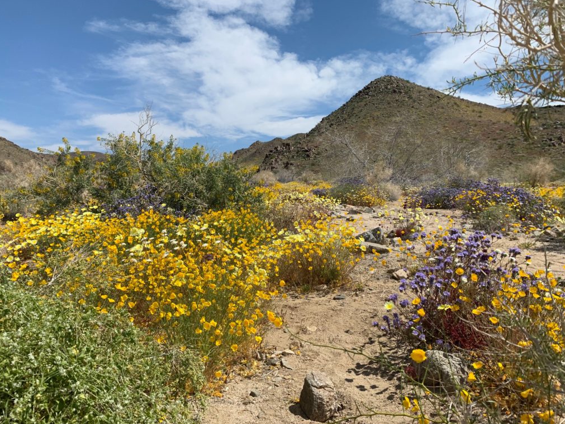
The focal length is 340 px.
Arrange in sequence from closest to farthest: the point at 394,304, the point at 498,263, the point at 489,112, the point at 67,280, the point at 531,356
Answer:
the point at 531,356 → the point at 67,280 → the point at 394,304 → the point at 498,263 → the point at 489,112

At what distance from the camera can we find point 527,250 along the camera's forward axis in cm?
560

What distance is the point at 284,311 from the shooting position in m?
3.99

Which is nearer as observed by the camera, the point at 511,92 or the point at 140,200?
the point at 511,92

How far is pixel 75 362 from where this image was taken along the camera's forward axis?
1.62 meters

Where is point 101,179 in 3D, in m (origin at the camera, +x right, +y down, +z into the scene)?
(-5.12, -0.91, 9.70)

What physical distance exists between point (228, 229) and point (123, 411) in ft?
12.1

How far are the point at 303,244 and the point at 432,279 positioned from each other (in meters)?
2.16

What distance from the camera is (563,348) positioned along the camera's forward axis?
174 centimetres

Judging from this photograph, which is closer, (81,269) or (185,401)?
(185,401)

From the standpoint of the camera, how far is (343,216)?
955 centimetres

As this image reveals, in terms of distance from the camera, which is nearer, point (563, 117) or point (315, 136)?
point (563, 117)

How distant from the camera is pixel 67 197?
9.38 m

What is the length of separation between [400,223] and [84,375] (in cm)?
641

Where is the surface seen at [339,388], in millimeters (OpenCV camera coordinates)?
(417, 1289, 2498)

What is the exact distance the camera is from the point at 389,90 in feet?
188

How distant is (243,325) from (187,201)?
5225mm

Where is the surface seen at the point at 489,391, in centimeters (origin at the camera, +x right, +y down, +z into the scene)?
(134, 116, 222)

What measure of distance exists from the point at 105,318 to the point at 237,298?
4.14 feet

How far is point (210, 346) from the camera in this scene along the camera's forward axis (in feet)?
9.01

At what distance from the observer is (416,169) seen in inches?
866

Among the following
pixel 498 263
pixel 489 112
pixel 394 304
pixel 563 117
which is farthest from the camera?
pixel 489 112

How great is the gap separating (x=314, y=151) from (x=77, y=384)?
4766 cm
